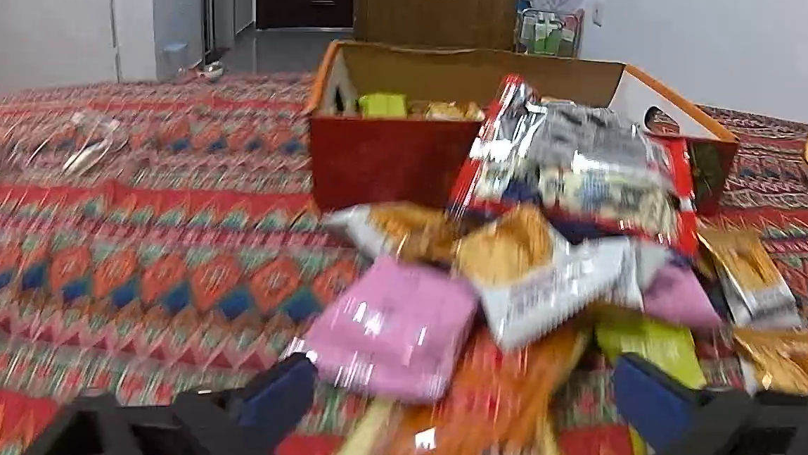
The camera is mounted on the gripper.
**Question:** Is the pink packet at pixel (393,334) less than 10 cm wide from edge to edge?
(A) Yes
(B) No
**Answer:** A

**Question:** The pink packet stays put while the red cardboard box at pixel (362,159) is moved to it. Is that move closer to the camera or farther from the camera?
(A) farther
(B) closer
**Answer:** B

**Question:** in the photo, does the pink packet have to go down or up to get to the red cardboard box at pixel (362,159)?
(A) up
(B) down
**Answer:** A

